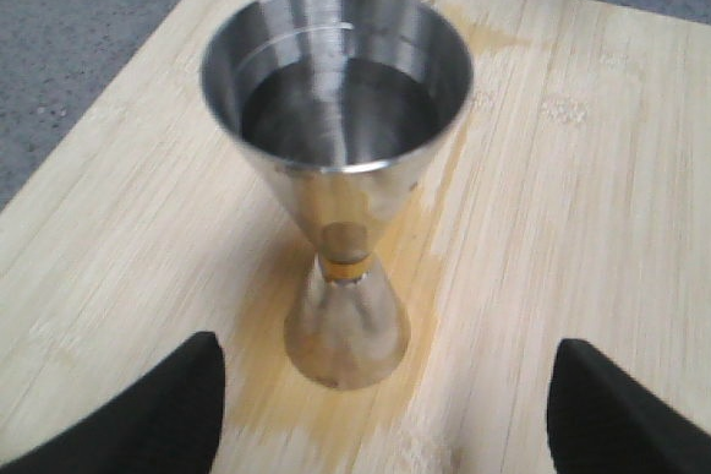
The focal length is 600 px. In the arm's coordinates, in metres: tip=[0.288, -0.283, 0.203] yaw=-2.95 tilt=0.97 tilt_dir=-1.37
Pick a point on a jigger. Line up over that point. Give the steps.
Jigger: pixel (335, 82)
Where the gripper would land: (383, 463)
Gap right in the picture: about -0.012 m
Gap up in the picture: about 0.048 m
Picture right, in the arm's axes = (cos(yaw), sin(yaw)) = (cos(-2.95), sin(-2.95)) = (-0.982, -0.190)
Picture up, in the arm's axes = (-sin(yaw), cos(yaw)) = (0.190, -0.982)
Move = gap right * picture right + gap up * picture up = -0.012 * (-0.982, -0.190) + 0.048 * (0.190, -0.982) = (0.021, -0.045) m
Target = tip + move = (0.288, -0.283) + (0.021, -0.045) = (0.309, -0.328) m
Length of the move = sqrt(0.021^2 + (-0.045)^2) = 0.050 m
Lined up to begin with (within 0.02 m)? 0.050 >= 0.02, so no
